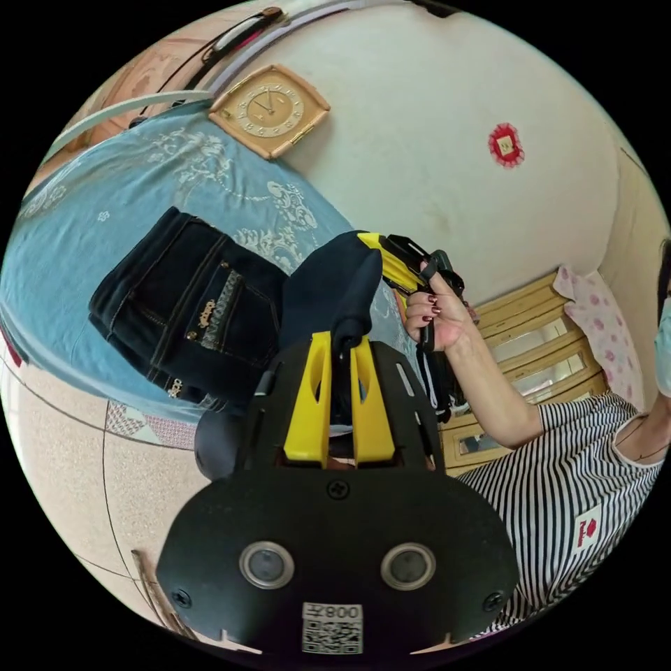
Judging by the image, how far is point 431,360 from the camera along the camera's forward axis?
1238 mm

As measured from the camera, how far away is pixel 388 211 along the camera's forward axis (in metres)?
1.27

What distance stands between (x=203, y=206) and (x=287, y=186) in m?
0.61

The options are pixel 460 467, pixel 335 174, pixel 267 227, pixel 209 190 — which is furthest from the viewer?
pixel 460 467

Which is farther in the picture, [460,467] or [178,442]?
[460,467]

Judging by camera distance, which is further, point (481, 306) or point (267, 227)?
point (481, 306)

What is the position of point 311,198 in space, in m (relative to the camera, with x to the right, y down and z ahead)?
(-0.161, -0.840, 0.972)

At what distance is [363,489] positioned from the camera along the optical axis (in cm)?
4.7

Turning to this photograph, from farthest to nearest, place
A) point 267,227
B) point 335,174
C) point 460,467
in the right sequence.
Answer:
1. point 460,467
2. point 335,174
3. point 267,227

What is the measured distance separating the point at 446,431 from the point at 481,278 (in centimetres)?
189.3

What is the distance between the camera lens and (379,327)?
1049 mm

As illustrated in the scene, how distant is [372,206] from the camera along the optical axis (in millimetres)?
1241

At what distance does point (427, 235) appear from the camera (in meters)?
1.44

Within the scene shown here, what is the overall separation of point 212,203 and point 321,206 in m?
0.79

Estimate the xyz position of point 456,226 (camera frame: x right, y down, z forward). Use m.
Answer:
(1.001, -0.986, 1.329)

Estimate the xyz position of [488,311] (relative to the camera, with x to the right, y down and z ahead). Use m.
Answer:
(1.979, -0.402, 2.142)

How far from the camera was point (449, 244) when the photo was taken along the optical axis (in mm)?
1503

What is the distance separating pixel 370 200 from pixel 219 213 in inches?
45.25

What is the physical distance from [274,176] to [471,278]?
2148 mm

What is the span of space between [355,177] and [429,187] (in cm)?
54.6

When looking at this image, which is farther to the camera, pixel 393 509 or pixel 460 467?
pixel 460 467

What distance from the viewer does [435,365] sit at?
120.2 cm

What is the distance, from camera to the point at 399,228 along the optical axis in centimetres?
139.9
